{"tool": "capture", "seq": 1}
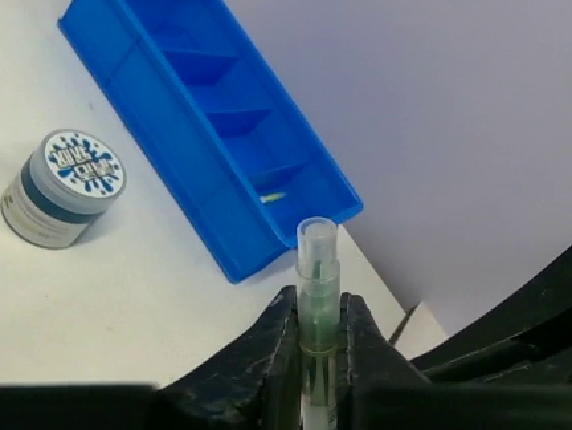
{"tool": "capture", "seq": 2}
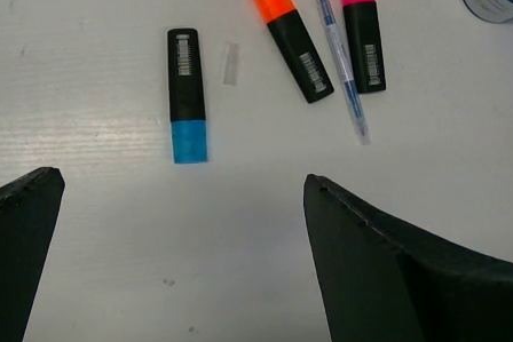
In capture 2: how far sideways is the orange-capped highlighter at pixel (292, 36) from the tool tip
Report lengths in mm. right: 78
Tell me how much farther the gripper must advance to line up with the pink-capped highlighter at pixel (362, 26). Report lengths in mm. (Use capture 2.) 211
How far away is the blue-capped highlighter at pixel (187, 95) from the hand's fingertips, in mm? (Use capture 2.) 199
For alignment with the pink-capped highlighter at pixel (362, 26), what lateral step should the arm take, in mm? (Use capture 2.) right: 135
